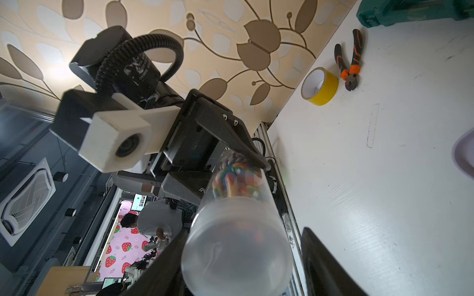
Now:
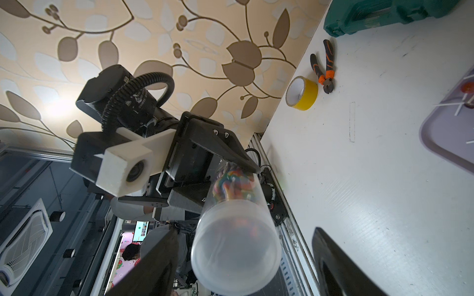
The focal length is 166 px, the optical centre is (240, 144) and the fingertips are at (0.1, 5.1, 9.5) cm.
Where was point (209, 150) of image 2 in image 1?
[216, 135]
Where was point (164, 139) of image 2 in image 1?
[165, 116]
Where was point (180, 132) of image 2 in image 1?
[184, 111]
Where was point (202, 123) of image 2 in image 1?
[210, 105]
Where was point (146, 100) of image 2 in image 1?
[148, 71]
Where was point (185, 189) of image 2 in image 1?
[183, 176]
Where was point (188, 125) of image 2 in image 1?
[195, 105]
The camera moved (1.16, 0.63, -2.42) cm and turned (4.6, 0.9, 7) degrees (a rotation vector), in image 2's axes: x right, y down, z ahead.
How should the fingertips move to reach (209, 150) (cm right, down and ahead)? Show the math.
Same point in image 1: (216, 135)
Lens distortion: small
Corrected for the turn = (216, 135) rotated by (-4.6, -0.9, -7) degrees = (213, 151)
Shift in x = 213 − 209 = 4 px, too small to triangulate
Depth by eye ≈ 16.7 cm
Right of the camera = (x − centre x) × depth ÷ focal length = (209 − 240) × 16.7 ÷ 166 = -3.1 cm
Down from the camera = (y − centre y) × depth ÷ focal length = (150 − 144) × 16.7 ÷ 166 = 0.6 cm
Offset = (right, down, depth) − fingertips = (-3.1, 0.6, 16.7) − (0.1, 5.1, 9.5) = (-3.2, -4.5, 7.2) cm
Between the fingers? no
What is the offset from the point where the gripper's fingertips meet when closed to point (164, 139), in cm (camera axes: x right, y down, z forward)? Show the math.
Same point in image 1: (165, 116)
Lens distortion: small
Corrected for the turn = (165, 116) rotated by (-4.6, -0.9, -7) degrees = (160, 139)
Shift in x = 160 − 164 = -4 px, too small to triangulate
Depth by eye ≈ 17.4 cm
Right of the camera = (x − centre x) × depth ÷ focal length = (164 − 240) × 17.4 ÷ 166 = -8.0 cm
Down from the camera = (y − centre y) × depth ÷ focal length = (139 − 144) × 17.4 ÷ 166 = -0.5 cm
Offset = (right, down, depth) − fingertips = (-8.0, -0.5, 17.4) − (0.1, 5.1, 9.5) = (-8.1, -5.6, 7.9) cm
Between the fingers? no
